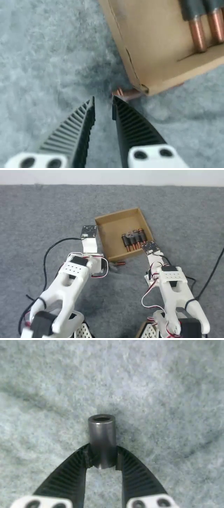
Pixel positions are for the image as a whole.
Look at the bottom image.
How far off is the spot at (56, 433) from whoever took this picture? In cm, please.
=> Somewhere near 11.6 centimeters.
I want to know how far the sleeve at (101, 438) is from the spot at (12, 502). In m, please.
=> ~0.096 meters
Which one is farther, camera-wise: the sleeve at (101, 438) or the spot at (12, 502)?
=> The farther one is the spot at (12, 502).
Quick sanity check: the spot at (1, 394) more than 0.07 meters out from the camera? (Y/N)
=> Y
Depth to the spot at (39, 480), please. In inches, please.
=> Looks like 4.9 inches.
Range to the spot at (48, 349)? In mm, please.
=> Roughly 102 millimeters.
